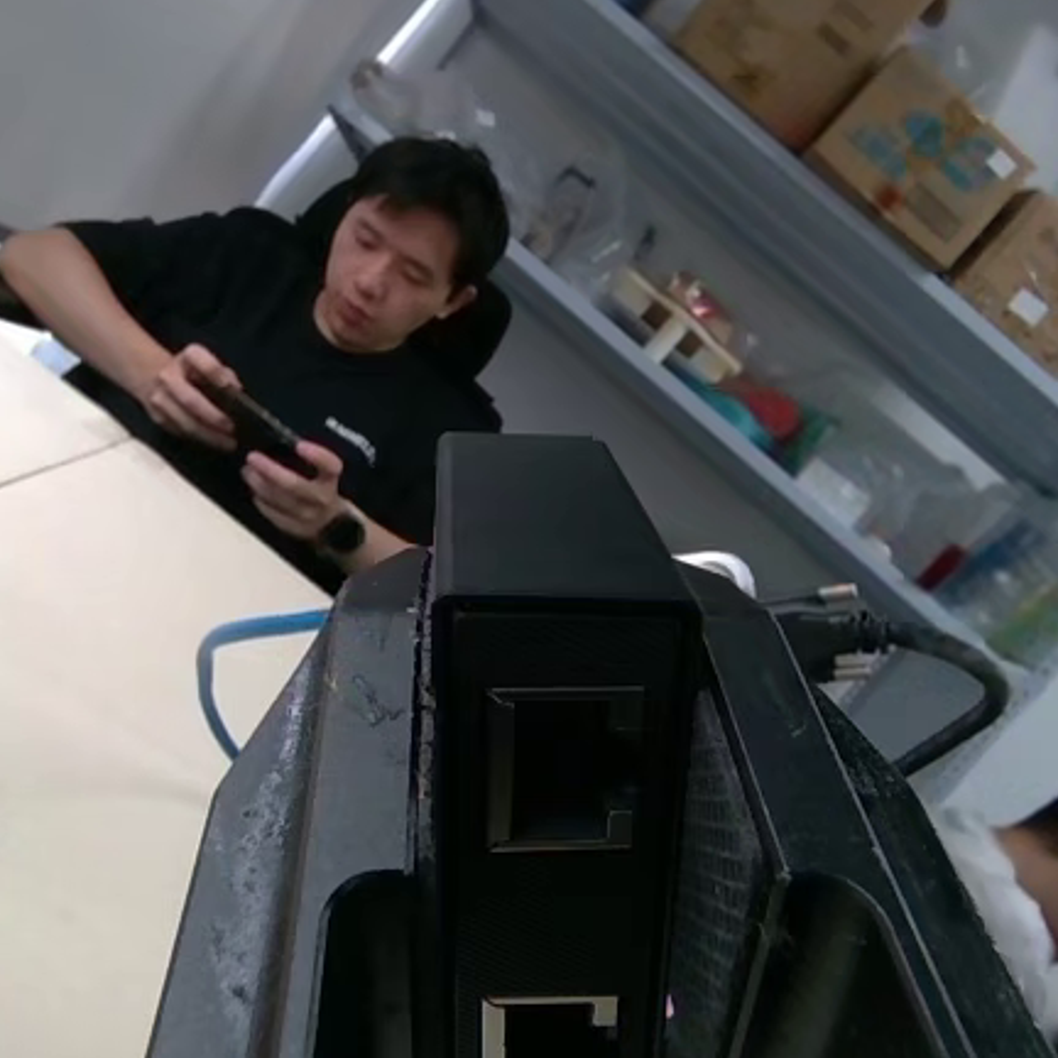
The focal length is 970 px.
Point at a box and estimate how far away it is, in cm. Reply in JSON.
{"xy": [912, 150], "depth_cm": 142.9}
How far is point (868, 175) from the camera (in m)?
1.434
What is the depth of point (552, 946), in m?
0.076
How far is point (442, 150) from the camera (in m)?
1.052
